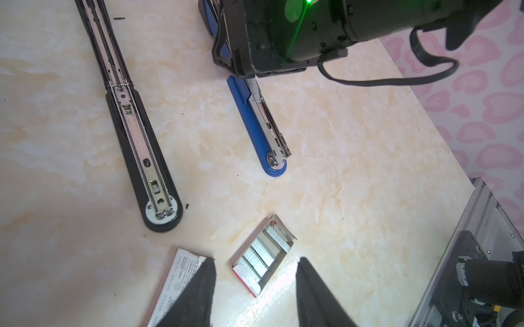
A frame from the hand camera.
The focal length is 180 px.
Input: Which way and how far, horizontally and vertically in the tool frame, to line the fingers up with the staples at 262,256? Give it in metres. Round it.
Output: Right 0.01 m / down 0.10 m.
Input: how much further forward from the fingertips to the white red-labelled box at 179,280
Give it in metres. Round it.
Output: Approximately 0.04 m.
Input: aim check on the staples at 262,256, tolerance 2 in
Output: No.
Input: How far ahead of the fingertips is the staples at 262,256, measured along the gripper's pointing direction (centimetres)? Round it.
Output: Approximately 8 cm.
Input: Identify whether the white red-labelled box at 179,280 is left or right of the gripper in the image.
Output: Left.
